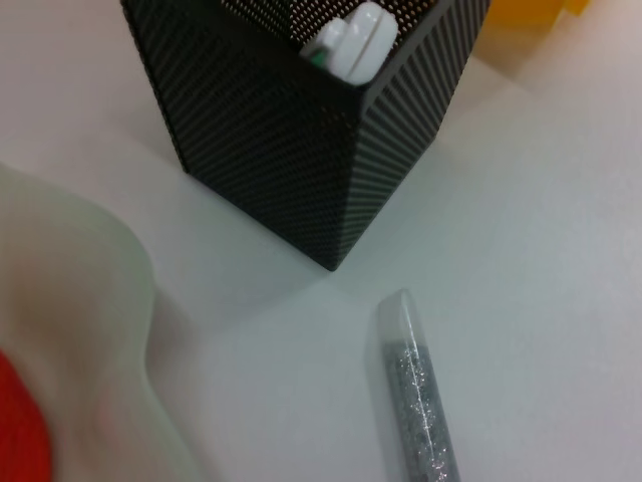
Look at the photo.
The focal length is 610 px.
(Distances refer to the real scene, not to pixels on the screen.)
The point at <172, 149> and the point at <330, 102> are 5 inches apart.
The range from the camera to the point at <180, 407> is 8 inches.
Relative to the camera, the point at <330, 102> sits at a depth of 5 inches.
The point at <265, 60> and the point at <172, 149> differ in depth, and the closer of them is the point at <265, 60>.
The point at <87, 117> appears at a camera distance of 10 inches.
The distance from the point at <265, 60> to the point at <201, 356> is 5 inches.
